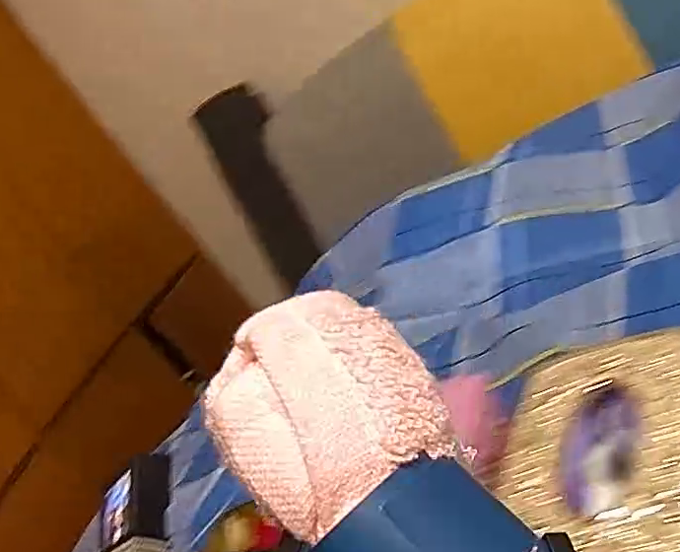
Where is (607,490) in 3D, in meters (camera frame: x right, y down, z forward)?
(0.112, 0.088, 0.226)

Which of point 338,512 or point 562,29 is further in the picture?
point 562,29

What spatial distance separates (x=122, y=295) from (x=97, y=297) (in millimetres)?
81

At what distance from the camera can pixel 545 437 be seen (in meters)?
0.28

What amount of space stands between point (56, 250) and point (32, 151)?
0.29 m

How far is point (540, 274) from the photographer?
0.68 m

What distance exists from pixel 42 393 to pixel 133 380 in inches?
9.92

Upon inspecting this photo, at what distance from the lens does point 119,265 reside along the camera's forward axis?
1513 mm

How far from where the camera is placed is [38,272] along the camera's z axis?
1314 millimetres

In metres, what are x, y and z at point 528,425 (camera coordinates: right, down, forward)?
(0.096, 0.075, 0.291)

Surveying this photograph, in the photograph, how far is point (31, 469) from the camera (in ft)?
3.57

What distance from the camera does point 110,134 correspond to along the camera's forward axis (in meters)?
1.68

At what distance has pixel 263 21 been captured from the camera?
1.38 metres

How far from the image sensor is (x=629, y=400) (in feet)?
0.86

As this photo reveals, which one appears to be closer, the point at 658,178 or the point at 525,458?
the point at 525,458

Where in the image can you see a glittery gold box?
[636,465]

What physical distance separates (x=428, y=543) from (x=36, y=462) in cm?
124.3

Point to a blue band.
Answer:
(399, 515)

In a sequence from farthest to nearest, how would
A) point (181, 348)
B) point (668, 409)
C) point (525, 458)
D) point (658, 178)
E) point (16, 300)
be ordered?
1. point (181, 348)
2. point (16, 300)
3. point (658, 178)
4. point (525, 458)
5. point (668, 409)
